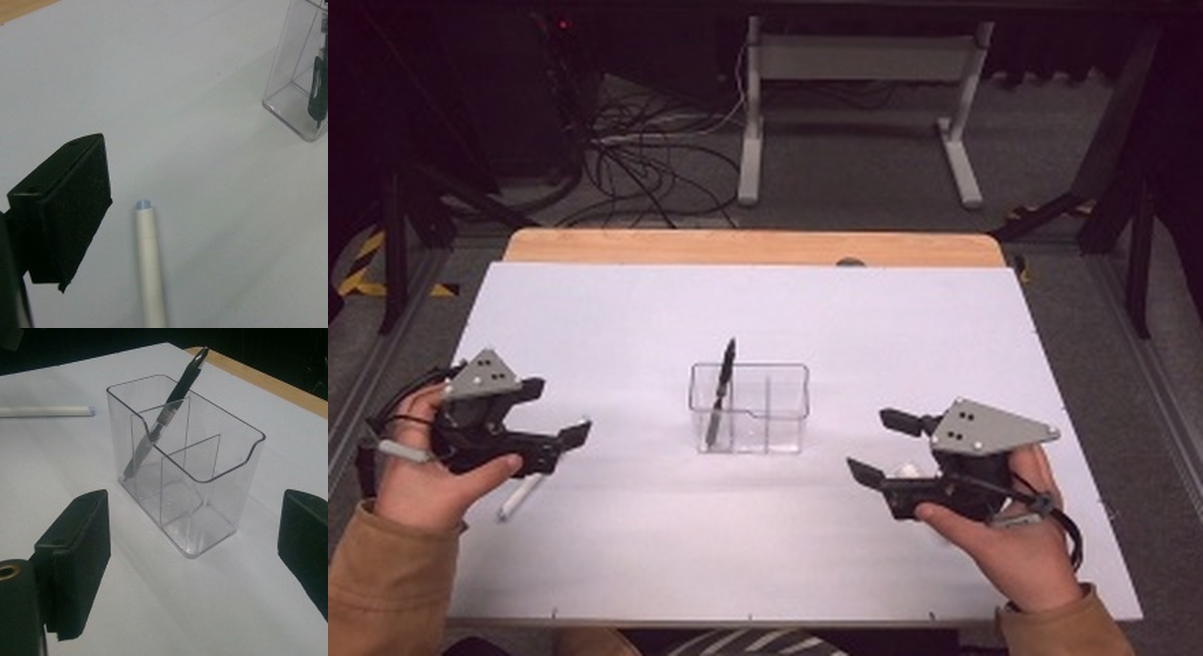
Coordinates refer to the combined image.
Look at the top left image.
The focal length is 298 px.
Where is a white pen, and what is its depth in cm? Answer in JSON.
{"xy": [148, 260], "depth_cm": 19.3}
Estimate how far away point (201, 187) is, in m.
0.227
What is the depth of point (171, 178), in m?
0.231
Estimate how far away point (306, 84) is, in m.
0.214
